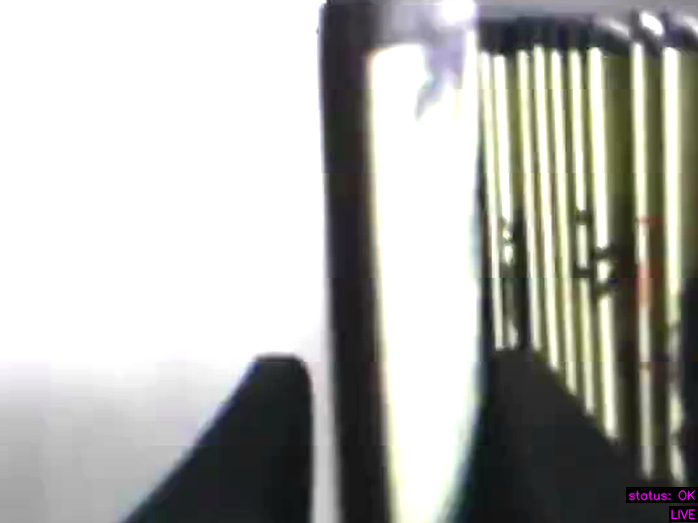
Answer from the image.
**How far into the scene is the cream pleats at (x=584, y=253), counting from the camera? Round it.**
About 14 cm

